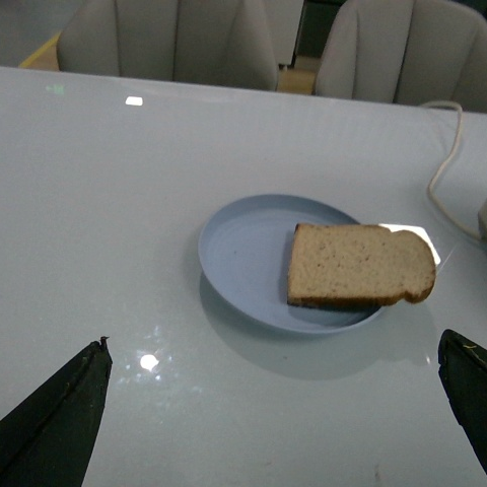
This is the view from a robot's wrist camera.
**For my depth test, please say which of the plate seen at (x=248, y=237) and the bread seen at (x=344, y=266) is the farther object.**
plate

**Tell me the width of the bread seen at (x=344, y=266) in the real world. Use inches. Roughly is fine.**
5

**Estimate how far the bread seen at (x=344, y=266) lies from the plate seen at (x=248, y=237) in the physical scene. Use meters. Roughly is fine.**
0.11

